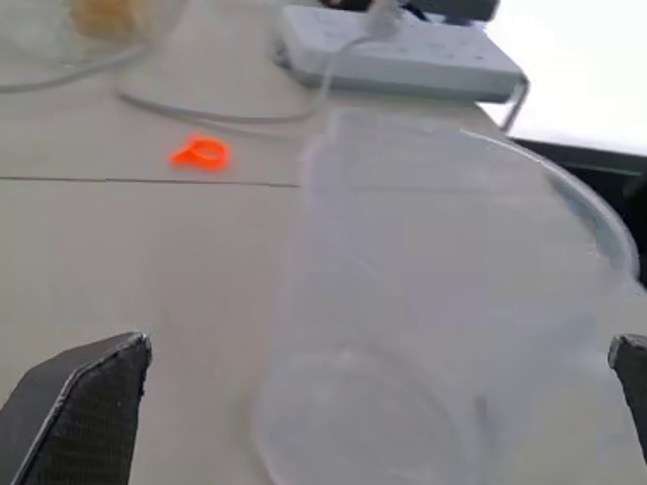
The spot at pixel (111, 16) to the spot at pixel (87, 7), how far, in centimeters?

about 2 centimeters

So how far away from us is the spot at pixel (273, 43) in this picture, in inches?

about 21 inches

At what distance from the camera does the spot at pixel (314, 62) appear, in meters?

about 0.50 meters

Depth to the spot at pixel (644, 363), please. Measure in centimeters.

about 9 centimeters

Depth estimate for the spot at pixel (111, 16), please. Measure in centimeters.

about 46 centimeters

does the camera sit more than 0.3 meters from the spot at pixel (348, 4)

yes

